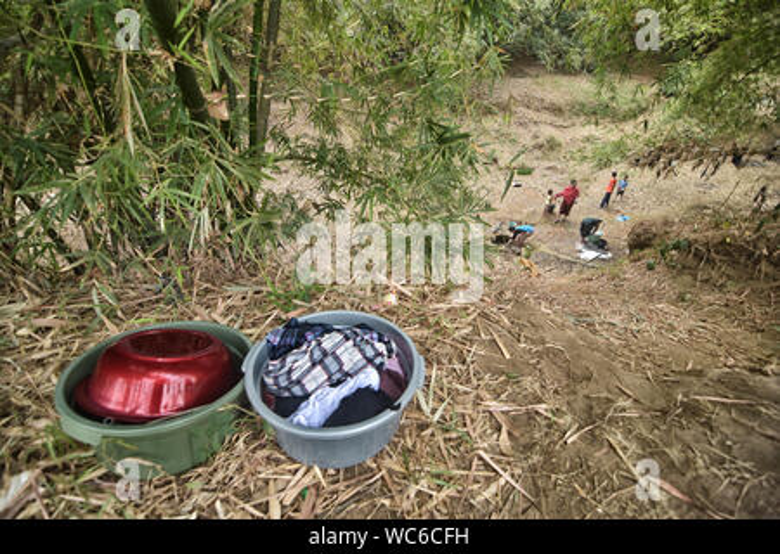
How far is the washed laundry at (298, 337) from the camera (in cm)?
157.5
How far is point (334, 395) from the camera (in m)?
1.377
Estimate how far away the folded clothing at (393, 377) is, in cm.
151.4
